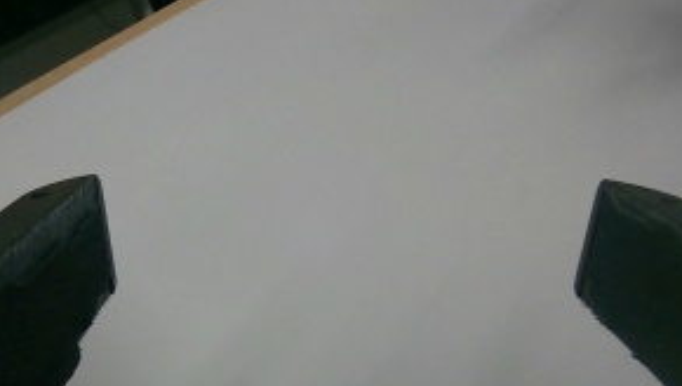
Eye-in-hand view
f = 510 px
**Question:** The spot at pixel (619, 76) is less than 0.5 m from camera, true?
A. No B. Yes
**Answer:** B.

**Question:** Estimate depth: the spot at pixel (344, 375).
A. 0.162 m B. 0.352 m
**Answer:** A.

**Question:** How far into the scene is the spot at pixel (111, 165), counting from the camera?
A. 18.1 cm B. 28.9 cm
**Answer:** B.

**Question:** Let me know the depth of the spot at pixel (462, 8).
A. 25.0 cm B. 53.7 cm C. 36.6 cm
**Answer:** C.

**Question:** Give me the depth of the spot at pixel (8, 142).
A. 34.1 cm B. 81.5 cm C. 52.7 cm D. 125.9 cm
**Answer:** A.

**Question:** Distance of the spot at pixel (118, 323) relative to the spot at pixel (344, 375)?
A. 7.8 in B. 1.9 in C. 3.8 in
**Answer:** C.

